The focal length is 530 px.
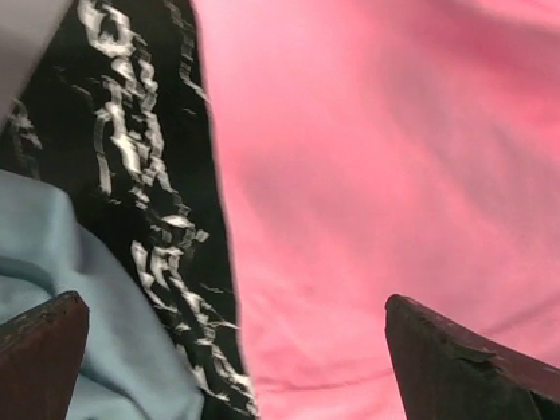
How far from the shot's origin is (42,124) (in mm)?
294

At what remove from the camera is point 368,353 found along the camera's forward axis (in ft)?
0.58

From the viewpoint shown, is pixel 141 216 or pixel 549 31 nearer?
pixel 549 31

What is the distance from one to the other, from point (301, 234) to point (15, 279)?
147 millimetres

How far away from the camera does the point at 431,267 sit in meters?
0.17

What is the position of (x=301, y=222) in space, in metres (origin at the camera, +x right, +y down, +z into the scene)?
(0.008, 0.005, 0.191)

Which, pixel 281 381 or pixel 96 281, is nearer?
pixel 281 381

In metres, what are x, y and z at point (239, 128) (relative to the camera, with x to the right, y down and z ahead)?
(-0.016, -0.031, 0.204)

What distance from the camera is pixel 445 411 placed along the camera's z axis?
10.9 centimetres

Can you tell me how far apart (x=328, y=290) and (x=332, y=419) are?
0.151 feet

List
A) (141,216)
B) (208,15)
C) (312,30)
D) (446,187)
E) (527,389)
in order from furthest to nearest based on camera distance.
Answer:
1. (141,216)
2. (208,15)
3. (312,30)
4. (446,187)
5. (527,389)

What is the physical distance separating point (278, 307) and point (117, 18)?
15.9 cm

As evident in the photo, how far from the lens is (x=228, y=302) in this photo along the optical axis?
22.2cm

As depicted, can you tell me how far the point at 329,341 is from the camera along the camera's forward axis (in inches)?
7.26

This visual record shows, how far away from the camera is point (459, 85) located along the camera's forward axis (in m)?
0.16

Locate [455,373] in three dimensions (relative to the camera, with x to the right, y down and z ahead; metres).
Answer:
(0.035, 0.033, 0.105)

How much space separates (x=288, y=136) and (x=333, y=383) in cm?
9.0

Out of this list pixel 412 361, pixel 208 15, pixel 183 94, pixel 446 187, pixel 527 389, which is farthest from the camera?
pixel 183 94

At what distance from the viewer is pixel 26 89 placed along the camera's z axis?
0.990ft

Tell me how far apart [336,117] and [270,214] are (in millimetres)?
43

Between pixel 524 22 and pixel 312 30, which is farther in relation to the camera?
pixel 312 30

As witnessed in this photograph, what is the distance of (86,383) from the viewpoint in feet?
0.75

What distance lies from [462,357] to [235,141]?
0.13 meters
